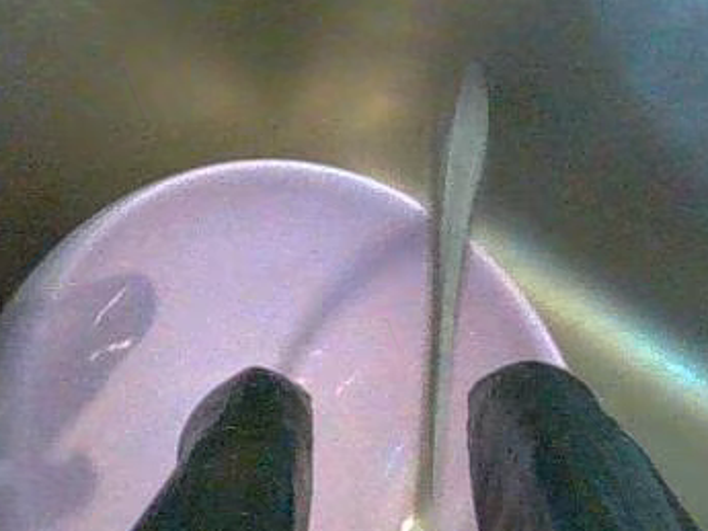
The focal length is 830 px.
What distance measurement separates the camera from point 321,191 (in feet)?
0.70

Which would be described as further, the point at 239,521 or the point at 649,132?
the point at 649,132

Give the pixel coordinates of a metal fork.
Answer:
[438,269]

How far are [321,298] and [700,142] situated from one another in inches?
5.38

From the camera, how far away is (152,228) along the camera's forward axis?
0.606 ft

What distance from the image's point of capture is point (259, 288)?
0.650 feet

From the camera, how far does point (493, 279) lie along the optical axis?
233mm

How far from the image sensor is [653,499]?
70 mm

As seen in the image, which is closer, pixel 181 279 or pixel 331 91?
pixel 181 279

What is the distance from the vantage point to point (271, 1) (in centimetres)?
24.3

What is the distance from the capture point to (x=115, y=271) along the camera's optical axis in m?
0.18

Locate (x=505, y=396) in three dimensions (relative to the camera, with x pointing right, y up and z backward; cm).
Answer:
(1.6, -1.4, -8.7)

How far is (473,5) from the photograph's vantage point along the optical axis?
267mm

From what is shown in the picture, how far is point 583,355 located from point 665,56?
0.10 metres

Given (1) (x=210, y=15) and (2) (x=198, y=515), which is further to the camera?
(1) (x=210, y=15)

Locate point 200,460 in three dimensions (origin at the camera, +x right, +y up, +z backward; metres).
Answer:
(-0.014, -0.018, -0.075)

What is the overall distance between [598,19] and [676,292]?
9.5cm

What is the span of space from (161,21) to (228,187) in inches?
1.98
